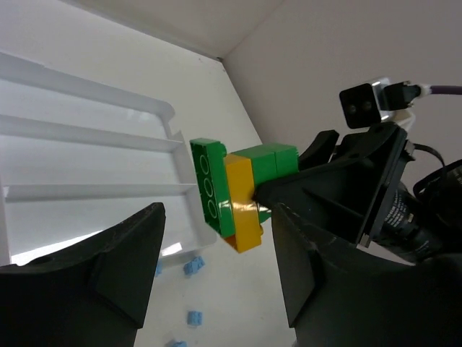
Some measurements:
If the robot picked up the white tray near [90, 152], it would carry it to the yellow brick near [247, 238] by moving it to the right in the frame.
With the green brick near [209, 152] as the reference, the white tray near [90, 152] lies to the left in the picture.
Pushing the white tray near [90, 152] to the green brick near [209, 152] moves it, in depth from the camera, closer
